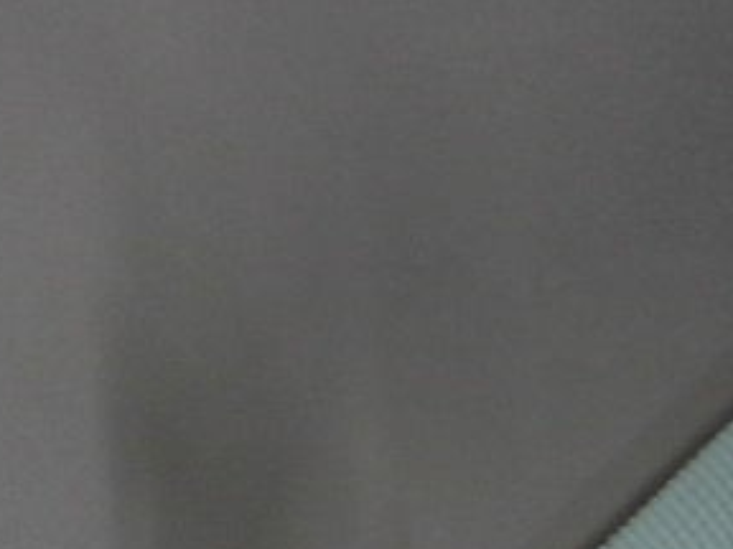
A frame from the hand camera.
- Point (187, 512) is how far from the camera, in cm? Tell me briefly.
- In this image, the depth of point (187, 512) is roughly 16.5cm.
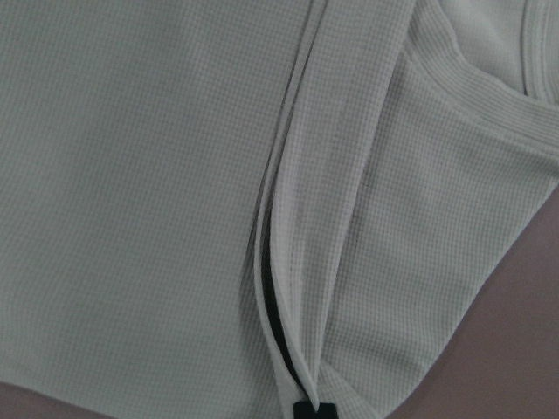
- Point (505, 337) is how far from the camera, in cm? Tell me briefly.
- In this image, the depth of point (505, 337) is roughly 19.9cm.
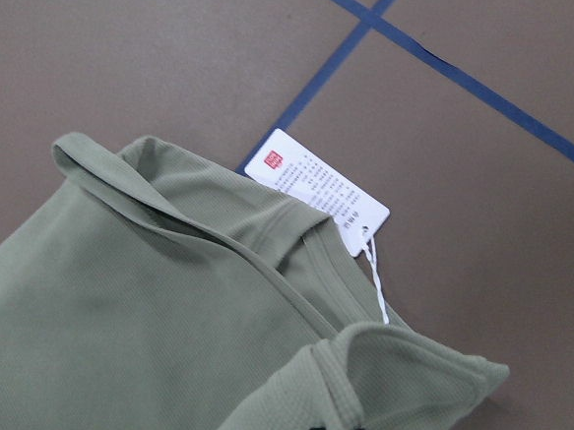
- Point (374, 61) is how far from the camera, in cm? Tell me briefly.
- In this image, the depth of point (374, 61) is roughly 32.5cm.
